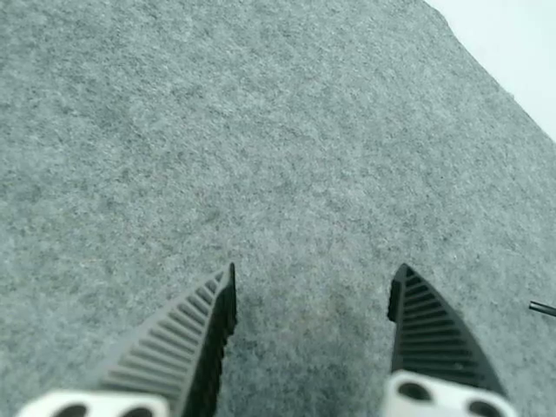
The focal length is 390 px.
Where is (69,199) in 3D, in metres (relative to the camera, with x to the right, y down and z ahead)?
(-0.088, -0.004, 0.166)

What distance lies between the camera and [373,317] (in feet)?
0.688

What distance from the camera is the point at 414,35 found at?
1.172 feet

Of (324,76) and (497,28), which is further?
(497,28)

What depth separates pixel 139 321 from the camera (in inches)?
6.25

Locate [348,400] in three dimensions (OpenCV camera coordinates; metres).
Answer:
(0.034, 0.090, 0.185)

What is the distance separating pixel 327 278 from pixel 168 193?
93 mm

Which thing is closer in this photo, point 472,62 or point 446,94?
point 446,94

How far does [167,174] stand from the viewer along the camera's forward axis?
0.626ft

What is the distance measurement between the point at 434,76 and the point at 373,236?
0.624 feet

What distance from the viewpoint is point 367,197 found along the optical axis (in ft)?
0.802

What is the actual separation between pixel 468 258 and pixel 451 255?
0.053 ft

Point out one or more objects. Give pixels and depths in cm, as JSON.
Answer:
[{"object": "grey table", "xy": [261, 104], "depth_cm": 23.7}]

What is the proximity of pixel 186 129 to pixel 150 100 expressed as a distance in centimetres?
2.3

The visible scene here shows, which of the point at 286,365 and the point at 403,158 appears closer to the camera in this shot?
the point at 286,365

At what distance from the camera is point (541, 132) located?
39.5 centimetres

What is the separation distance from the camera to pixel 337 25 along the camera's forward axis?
1.014ft

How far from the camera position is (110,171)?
17.9 cm
